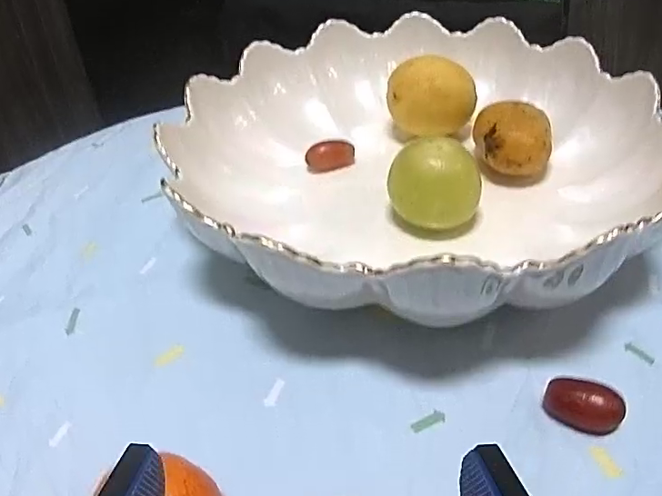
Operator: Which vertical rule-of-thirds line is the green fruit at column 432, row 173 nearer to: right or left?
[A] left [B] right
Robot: [B] right
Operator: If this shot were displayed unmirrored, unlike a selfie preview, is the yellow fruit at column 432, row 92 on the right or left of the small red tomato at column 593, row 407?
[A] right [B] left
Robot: [B] left
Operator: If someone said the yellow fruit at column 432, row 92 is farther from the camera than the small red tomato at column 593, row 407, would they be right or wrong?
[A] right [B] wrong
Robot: [A] right
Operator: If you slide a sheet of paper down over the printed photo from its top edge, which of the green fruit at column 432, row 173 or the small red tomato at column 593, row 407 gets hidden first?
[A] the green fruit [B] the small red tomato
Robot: [A] the green fruit
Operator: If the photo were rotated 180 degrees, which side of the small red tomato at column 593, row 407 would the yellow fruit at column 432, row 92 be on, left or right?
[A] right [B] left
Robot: [A] right
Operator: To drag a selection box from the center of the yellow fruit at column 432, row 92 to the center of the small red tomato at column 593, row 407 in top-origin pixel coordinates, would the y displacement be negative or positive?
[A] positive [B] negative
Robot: [A] positive
